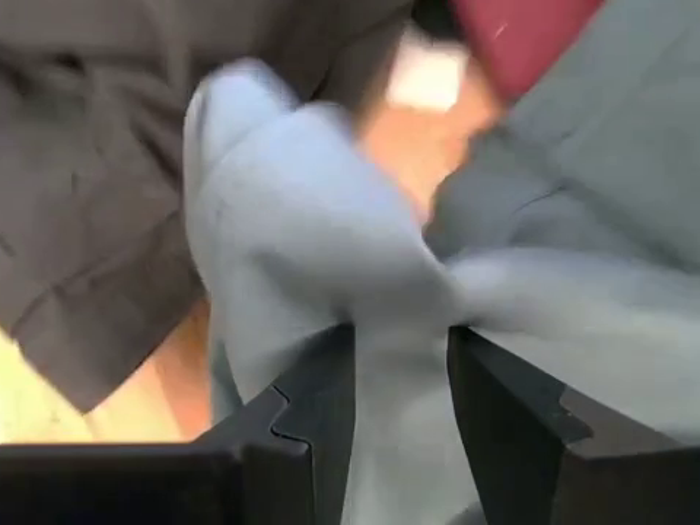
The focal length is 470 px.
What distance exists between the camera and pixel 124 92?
0.167 meters

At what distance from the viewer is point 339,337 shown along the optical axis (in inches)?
3.78

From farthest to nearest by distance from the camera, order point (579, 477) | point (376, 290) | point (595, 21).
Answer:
point (595, 21) > point (376, 290) > point (579, 477)

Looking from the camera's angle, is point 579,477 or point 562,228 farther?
point 562,228

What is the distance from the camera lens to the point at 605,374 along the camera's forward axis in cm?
14.7

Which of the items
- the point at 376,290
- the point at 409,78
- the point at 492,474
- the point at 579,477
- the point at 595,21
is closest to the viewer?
the point at 579,477

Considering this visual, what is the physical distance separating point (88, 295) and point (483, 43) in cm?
20.0

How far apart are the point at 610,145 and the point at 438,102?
8.5 cm

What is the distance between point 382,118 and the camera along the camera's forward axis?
0.241 m

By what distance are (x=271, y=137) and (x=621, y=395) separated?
0.438 ft

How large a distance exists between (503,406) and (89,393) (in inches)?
5.95

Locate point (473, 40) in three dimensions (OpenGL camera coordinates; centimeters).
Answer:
(6.0, 10.8, -22.7)

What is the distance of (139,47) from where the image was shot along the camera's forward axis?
162 mm

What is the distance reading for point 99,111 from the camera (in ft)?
0.551

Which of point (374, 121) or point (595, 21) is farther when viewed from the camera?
point (374, 121)

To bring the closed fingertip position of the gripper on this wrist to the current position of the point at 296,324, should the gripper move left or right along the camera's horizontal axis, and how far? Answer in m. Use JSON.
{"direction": "left", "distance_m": 0.025}

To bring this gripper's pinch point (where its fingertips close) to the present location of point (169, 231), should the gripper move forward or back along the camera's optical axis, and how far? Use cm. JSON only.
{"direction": "forward", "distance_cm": 5.5}

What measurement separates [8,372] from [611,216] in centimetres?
30.0

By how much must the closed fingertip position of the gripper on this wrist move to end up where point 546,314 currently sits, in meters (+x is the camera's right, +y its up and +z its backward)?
(0.047, 0.003, -0.033)

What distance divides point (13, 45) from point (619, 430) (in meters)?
0.216

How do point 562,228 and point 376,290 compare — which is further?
point 562,228

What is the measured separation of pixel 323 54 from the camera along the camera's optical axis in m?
0.202

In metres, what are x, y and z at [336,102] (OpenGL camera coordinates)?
(-0.006, 0.075, -0.224)

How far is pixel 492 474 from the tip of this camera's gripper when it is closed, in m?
0.036

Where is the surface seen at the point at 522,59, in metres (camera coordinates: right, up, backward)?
(0.081, 0.095, -0.219)

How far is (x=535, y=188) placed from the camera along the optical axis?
19.3 cm

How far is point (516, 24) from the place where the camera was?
21.9cm
